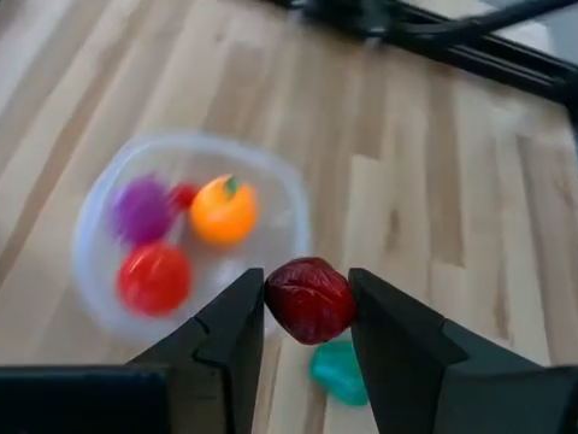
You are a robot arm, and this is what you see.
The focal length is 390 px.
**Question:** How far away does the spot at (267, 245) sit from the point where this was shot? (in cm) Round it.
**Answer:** 35

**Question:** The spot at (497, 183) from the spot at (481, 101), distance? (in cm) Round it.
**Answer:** 13

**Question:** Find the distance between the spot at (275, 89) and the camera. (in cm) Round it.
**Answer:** 44

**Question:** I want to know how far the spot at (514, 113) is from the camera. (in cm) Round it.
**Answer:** 54

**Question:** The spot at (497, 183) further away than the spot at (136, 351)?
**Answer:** yes

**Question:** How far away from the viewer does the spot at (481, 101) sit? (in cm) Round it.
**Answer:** 53

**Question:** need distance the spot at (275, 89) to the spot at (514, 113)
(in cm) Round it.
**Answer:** 34

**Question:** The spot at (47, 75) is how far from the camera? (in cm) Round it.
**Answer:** 37

